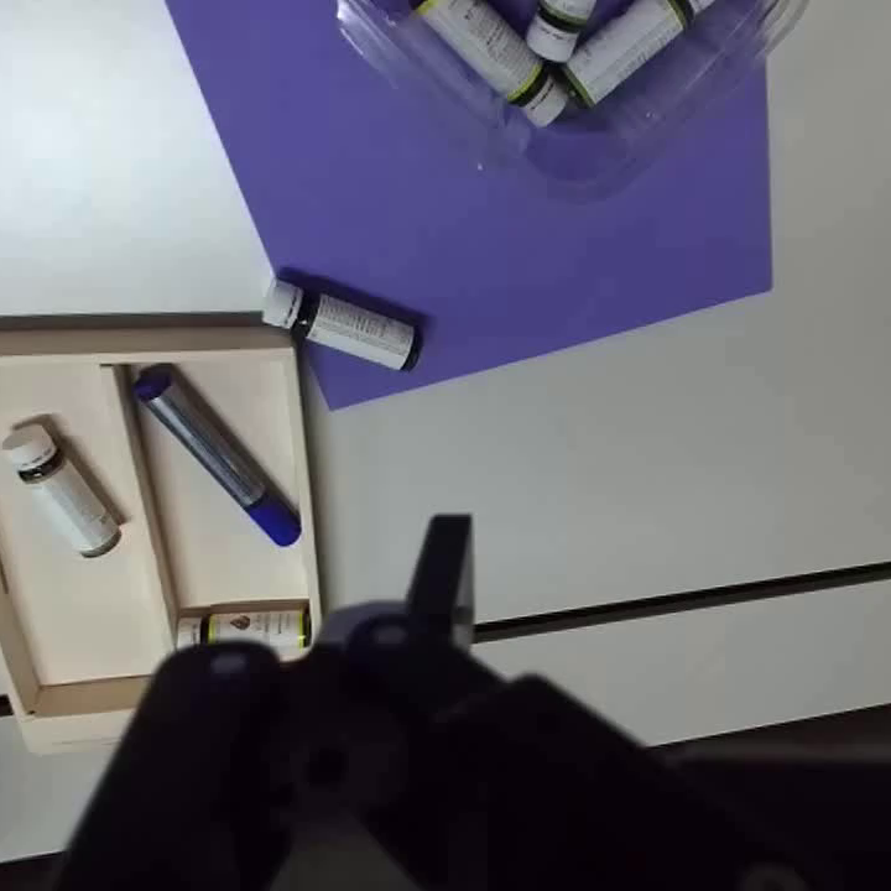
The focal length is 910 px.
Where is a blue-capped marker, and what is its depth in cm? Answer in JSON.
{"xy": [215, 452], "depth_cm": 49.4}
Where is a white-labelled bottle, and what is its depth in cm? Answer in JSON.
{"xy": [360, 331], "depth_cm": 45.7}
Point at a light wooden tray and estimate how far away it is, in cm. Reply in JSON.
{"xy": [88, 339], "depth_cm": 44.3}
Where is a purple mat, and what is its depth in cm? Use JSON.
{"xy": [522, 272], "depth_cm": 48.1}
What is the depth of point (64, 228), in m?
0.422
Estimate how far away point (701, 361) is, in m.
0.540
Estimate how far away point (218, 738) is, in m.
0.095
